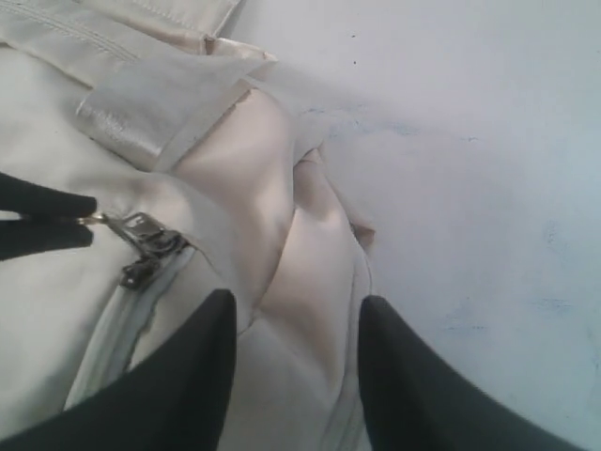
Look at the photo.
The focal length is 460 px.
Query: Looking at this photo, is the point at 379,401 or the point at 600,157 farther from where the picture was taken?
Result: The point at 600,157
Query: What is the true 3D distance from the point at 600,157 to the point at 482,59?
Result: Approx. 11.5 centimeters
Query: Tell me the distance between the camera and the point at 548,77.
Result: Approx. 36.5 centimeters
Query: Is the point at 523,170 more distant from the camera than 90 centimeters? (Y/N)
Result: N
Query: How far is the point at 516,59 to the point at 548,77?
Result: Approx. 2.9 centimeters
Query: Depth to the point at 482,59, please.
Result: Approx. 36.7 centimeters
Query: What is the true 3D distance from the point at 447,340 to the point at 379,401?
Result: Approx. 24.7 centimeters
